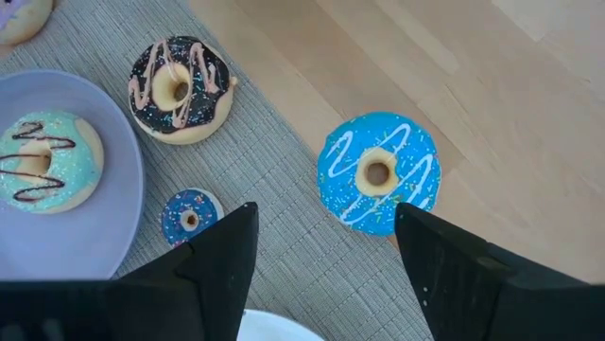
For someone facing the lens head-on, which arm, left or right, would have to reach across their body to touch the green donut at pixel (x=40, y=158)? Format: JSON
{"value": "left"}
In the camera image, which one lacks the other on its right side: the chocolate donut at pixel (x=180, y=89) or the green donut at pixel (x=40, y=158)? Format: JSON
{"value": "the chocolate donut"}
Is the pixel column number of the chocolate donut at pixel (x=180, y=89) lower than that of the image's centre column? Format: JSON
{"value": "yes"}
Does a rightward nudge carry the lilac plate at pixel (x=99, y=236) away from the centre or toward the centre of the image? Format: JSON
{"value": "toward the centre"}
